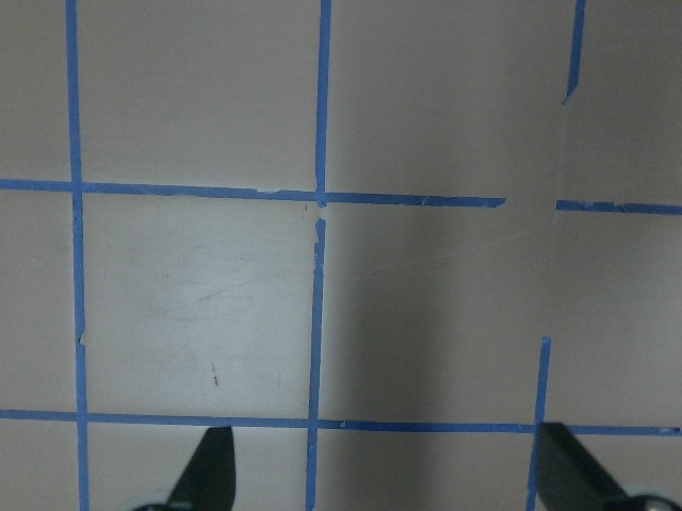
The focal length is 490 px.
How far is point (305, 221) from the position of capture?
0.493 metres

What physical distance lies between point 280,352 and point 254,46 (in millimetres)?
303

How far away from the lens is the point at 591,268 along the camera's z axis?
1.657 ft

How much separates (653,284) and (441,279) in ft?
0.722

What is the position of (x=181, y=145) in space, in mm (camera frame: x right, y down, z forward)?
(-158, -109, 480)

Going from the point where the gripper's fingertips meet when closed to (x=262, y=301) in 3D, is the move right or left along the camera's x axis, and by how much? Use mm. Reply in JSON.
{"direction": "left", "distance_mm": 95}

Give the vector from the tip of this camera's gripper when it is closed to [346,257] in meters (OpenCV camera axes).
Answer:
(-0.009, -0.058, 0.338)

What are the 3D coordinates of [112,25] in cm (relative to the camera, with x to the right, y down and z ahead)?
(-21.8, -21.9, 46.4)

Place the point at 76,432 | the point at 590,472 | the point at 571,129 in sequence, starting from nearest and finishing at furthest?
the point at 590,472 < the point at 571,129 < the point at 76,432

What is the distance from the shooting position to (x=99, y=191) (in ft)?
1.589

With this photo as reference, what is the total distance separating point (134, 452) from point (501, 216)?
45.4 cm

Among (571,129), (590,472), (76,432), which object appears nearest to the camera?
(590,472)

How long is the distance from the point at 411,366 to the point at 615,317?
0.217 meters

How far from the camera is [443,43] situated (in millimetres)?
473

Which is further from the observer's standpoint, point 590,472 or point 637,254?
point 637,254

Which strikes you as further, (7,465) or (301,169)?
(7,465)

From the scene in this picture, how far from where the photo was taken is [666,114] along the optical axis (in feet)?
1.593

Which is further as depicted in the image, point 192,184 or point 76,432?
point 76,432

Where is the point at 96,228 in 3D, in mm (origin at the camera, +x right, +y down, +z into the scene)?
(-245, -29, 489)

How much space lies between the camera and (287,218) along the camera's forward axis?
49.2cm

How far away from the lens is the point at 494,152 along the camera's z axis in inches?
19.19

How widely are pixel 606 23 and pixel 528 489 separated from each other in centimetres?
48.4

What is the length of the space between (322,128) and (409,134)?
8.6 cm

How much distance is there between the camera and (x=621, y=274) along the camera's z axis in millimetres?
506

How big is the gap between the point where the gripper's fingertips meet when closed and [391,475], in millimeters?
413

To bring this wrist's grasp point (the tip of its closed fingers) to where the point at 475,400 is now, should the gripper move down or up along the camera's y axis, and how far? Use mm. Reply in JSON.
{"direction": "down", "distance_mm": 94}

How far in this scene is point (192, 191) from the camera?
48.6 centimetres
